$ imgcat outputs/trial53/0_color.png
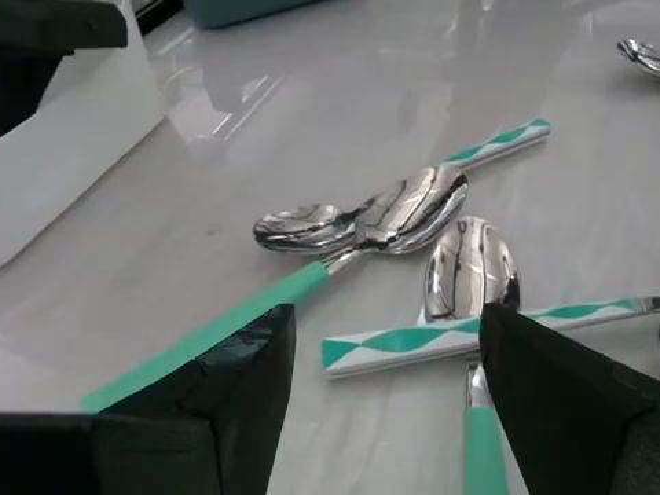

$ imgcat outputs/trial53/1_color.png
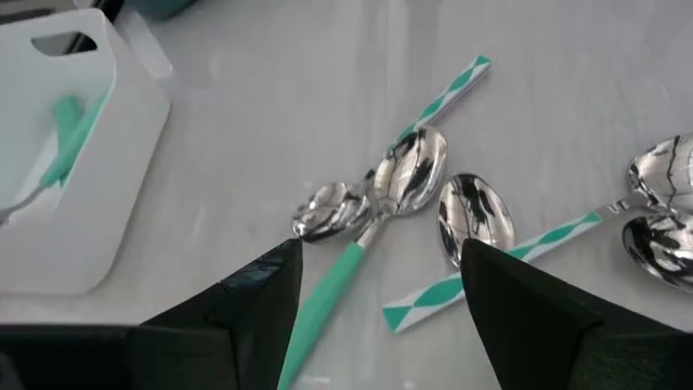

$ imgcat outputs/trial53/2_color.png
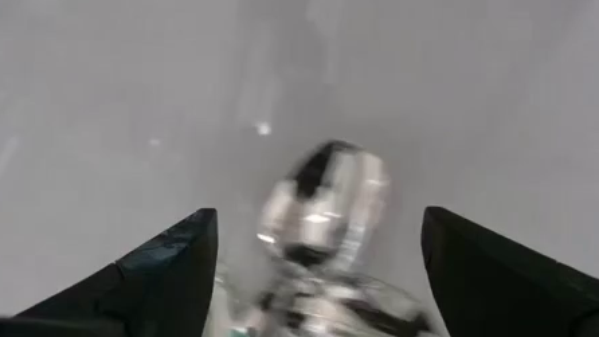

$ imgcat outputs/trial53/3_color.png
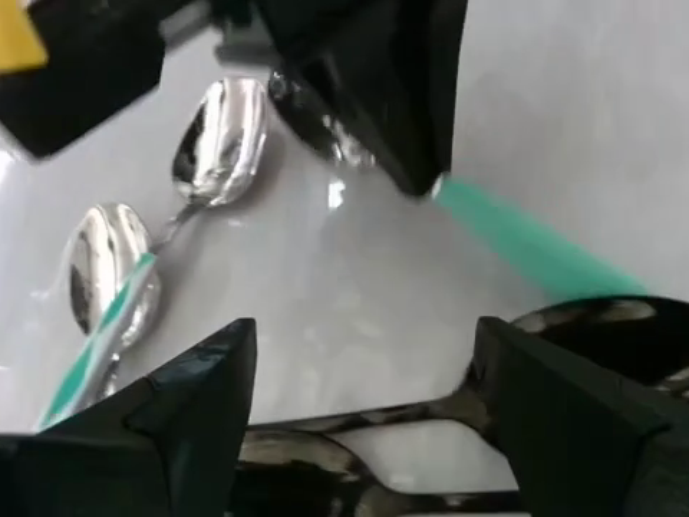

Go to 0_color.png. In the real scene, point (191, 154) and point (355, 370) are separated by 20.1cm, point to point.
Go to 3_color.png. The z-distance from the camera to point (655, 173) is 16.0cm.
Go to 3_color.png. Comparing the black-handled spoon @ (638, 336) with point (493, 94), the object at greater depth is point (493, 94).
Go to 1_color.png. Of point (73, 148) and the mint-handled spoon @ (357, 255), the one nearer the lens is the mint-handled spoon @ (357, 255).
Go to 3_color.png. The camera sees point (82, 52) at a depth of 8.5cm.
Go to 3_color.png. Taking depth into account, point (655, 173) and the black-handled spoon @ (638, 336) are 6.9cm apart.
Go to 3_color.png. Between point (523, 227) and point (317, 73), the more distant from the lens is point (523, 227).
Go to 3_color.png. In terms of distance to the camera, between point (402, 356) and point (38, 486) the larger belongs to point (402, 356).
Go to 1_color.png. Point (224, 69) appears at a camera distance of 32.1cm.
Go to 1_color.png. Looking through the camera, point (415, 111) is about 24.9cm away.
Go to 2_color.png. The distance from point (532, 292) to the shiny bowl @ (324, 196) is 11.0cm.
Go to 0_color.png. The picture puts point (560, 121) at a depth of 26.6cm.
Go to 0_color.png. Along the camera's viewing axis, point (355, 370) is 17.2cm out.
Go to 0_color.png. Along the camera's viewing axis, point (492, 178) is 24.2cm out.
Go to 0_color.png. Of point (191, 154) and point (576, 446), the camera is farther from point (191, 154).
